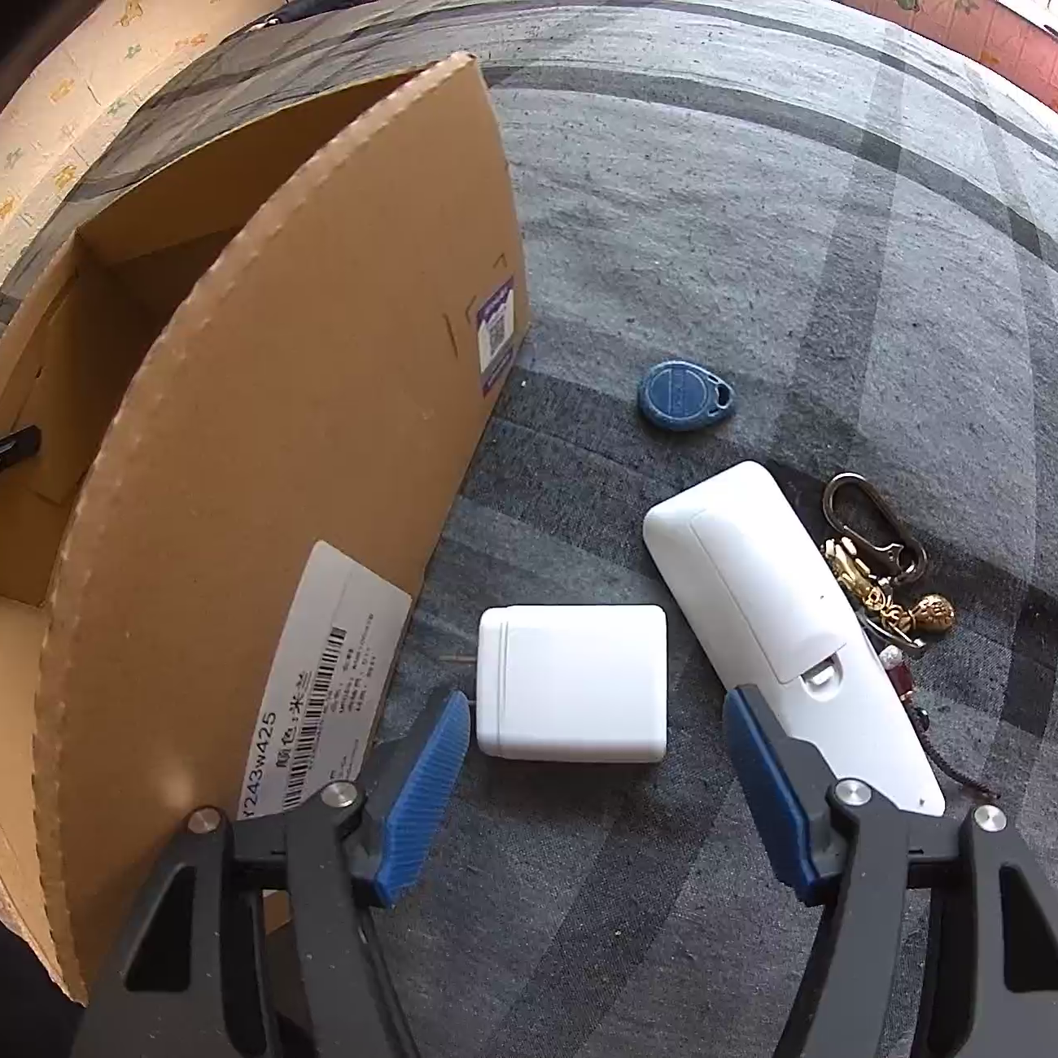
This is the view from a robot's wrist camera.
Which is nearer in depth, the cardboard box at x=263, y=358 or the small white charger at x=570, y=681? The cardboard box.
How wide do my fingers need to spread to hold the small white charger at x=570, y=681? Approximately 5.0 centimeters.
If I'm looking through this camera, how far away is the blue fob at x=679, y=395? Approximately 16.2 centimeters.
